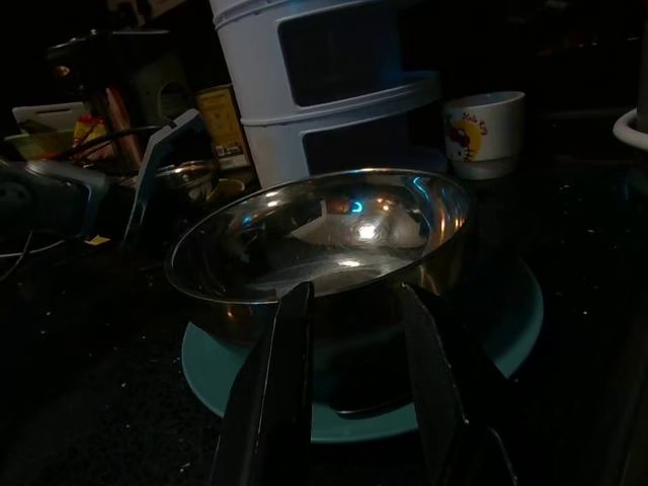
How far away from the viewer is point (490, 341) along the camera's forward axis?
198 millimetres

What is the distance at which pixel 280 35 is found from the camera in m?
0.38

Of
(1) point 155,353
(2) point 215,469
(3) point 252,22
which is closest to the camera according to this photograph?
(2) point 215,469

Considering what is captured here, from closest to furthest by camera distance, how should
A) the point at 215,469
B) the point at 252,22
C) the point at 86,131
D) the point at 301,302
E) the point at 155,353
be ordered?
the point at 215,469
the point at 301,302
the point at 155,353
the point at 252,22
the point at 86,131

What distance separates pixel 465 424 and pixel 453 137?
435mm

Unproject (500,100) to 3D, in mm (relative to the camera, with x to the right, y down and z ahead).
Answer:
(204, -153, 461)

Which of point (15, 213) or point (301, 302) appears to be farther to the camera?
point (15, 213)

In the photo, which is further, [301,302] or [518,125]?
[518,125]

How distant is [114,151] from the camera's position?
714 millimetres

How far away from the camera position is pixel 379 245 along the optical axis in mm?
259

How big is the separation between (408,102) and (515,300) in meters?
0.25

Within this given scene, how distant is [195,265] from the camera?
23.2 centimetres

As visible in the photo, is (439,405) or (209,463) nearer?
(439,405)

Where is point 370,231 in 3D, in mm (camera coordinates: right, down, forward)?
(32, -3, 269)

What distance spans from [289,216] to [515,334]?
15.8 centimetres

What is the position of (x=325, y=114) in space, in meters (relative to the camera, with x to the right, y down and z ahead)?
(0.004, -0.118, 0.400)

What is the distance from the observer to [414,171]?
24.6 cm

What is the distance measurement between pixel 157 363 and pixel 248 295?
0.272 feet

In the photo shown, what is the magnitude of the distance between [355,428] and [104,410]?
15.8cm

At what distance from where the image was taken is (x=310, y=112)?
1.321 feet

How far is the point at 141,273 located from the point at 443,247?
32.0cm

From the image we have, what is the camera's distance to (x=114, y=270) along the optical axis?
1.368 ft

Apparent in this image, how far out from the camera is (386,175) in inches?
10.43
